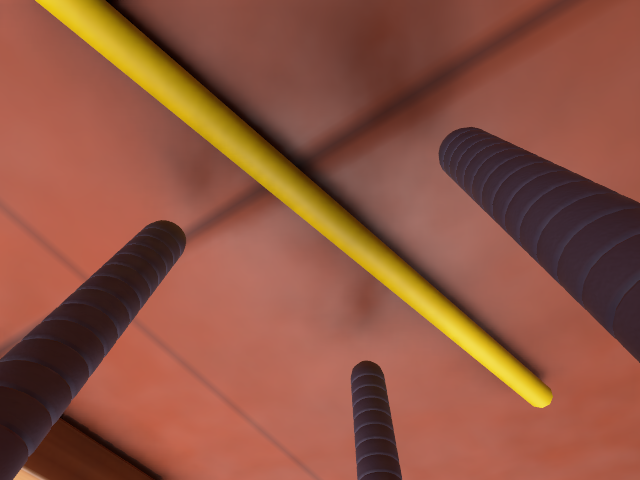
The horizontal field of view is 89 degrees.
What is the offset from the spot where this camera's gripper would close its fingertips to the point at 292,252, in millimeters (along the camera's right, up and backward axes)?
(-18, 3, -28)

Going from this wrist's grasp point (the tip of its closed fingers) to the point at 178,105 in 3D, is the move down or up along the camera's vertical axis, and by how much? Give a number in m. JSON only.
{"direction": "up", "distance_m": 0.059}

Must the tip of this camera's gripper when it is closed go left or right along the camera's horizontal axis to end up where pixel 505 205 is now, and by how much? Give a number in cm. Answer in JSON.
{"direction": "right", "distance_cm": 3.5}

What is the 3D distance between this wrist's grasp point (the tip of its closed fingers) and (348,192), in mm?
35

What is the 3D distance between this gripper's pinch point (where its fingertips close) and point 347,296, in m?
0.05

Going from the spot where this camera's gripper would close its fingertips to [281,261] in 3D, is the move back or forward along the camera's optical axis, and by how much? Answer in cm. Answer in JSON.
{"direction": "forward", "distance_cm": 3.1}

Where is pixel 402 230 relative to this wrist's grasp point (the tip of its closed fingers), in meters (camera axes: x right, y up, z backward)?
(0.037, 0.014, -0.020)

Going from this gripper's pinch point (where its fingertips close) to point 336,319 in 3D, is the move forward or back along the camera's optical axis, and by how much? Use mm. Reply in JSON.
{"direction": "forward", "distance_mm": 49}

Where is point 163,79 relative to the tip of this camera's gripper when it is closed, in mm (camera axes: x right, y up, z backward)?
(-60, 67, 24)

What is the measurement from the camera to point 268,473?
0.27 metres

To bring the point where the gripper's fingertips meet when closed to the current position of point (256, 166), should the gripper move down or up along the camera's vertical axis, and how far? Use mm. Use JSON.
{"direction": "up", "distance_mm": 39}

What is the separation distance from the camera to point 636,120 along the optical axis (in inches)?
5.28

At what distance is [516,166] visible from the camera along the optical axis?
0.07 metres

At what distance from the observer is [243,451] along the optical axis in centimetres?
25.7

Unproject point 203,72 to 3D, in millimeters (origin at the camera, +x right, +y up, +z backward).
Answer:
(-46, 66, -129)

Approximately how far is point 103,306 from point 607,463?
1.190ft

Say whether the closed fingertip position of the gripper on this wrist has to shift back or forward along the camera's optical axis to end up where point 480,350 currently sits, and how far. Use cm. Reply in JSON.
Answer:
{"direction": "forward", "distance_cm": 3.7}

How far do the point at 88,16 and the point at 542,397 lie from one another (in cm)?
28.2

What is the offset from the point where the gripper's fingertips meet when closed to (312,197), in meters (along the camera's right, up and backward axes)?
(-0.007, 0.028, 0.002)
